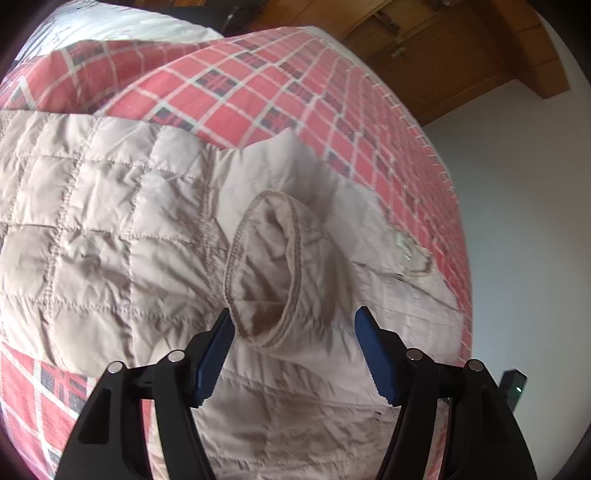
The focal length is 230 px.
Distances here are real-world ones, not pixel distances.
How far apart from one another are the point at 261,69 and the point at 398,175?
0.336 metres

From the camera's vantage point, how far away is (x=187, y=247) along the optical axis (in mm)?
125

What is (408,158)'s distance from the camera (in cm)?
51.8

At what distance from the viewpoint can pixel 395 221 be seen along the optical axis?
1.111 feet

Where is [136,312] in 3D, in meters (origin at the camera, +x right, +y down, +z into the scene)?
(-0.083, 0.032, 0.092)

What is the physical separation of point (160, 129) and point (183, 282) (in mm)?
120

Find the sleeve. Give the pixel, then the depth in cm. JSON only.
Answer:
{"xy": [266, 273], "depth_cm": 14.6}

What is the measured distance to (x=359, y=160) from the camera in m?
0.331

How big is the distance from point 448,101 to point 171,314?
9.502ft

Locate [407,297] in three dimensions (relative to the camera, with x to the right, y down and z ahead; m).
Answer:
(0.160, 0.066, 0.285)

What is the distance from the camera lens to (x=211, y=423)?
0.098 metres

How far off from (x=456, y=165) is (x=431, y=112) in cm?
93.9

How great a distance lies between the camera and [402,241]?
32.3 centimetres

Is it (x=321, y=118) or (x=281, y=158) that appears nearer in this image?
(x=281, y=158)

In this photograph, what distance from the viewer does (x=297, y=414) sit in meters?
0.139

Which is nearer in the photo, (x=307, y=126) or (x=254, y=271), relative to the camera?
(x=254, y=271)

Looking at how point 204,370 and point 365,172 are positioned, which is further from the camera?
point 365,172

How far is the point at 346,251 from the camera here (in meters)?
0.222
